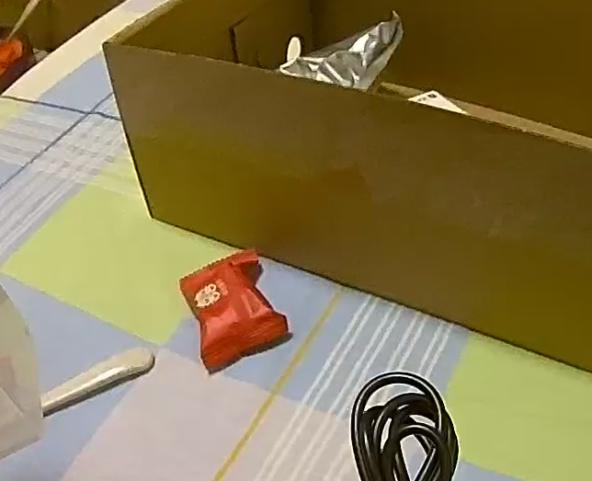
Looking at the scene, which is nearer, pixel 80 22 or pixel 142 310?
pixel 142 310

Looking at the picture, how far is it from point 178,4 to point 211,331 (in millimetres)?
189

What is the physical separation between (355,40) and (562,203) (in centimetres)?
22.1

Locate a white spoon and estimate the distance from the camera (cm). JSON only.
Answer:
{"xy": [95, 380], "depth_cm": 33.3}

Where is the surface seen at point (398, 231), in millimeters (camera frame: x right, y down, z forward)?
(47, -5, 321)

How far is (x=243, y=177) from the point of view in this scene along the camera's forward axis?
0.359 meters

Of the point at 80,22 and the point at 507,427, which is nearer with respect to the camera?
the point at 507,427

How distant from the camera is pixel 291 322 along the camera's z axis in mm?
353

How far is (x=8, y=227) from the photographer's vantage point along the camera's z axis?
442 mm

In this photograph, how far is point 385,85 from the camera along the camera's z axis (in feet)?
1.658

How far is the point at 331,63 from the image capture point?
1.403ft

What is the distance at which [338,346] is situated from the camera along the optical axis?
339 mm

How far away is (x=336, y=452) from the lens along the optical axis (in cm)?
29.6

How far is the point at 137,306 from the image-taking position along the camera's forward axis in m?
0.374

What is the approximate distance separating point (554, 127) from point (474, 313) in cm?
19.1

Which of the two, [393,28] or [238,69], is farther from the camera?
[393,28]

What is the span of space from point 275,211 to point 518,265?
12.9cm

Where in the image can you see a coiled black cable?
[404, 442]

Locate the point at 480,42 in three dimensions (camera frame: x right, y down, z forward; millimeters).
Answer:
(119, -136, 447)
